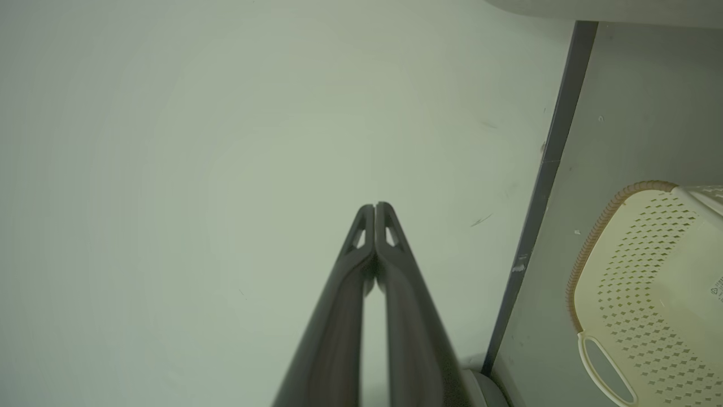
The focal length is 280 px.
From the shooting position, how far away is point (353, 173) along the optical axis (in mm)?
600

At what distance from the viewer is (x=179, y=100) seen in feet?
1.500

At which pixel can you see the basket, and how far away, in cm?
(638, 271), 42.9 cm

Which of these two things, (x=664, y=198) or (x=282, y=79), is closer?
(x=664, y=198)

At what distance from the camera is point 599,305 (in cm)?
43.3

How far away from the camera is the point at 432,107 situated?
536 mm

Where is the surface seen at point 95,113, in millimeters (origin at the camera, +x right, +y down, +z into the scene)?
(-437, -142, 439)

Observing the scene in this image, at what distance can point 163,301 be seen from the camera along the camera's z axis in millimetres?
676

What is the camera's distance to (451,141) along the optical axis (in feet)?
1.923

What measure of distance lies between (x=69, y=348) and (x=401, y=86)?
36.66 inches

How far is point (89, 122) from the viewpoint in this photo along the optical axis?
44.5cm

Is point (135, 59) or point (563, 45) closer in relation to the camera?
point (135, 59)

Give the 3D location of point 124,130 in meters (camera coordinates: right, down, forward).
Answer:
(-0.404, -0.119, 0.463)

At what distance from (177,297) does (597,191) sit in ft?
3.134

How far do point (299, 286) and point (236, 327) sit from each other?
0.228 meters

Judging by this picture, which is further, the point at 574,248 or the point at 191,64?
the point at 574,248

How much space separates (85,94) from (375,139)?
0.488 metres

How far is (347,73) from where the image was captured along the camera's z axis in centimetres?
47.8
